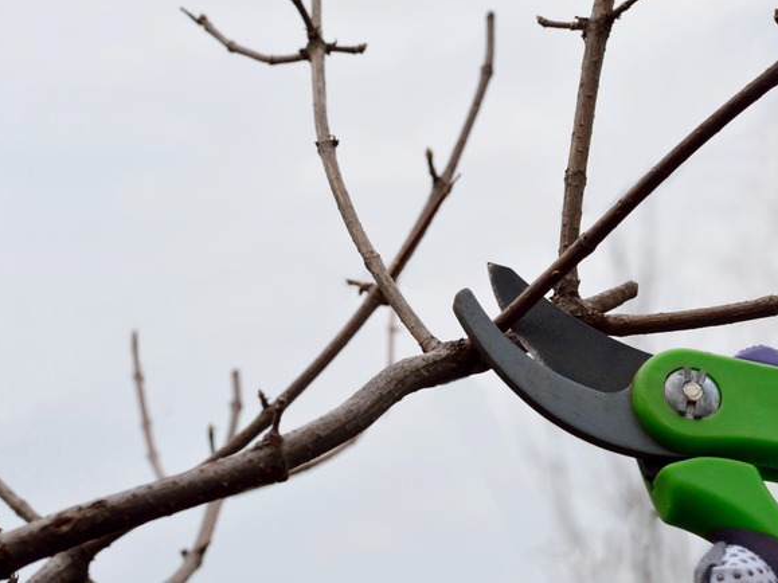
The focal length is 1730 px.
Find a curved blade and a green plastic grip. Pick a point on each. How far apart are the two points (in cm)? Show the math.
Curved blade: pixel (558, 391), depth ≈ 35.9 cm
Green plastic grip: pixel (771, 427), depth ≈ 37.0 cm
Difference across the image ≈ 4.7 cm
Depth difference = 37.0 - 35.9 = 1.1 cm
Total distance = √(difference across the image² + depth difference²) = √(4.7² + 1.1²) = 4.8 cm
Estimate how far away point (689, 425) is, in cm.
36.6
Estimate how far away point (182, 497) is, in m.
0.308
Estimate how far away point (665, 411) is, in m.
0.366
